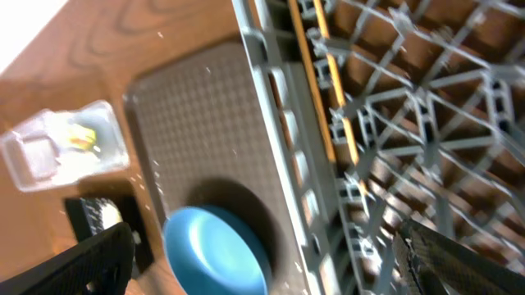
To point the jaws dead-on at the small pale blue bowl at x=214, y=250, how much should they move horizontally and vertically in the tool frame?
Left 80 mm and down 280 mm
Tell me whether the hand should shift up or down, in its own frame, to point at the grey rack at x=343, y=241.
Down
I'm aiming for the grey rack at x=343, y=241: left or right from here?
Right
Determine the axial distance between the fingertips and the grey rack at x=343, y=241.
159 mm
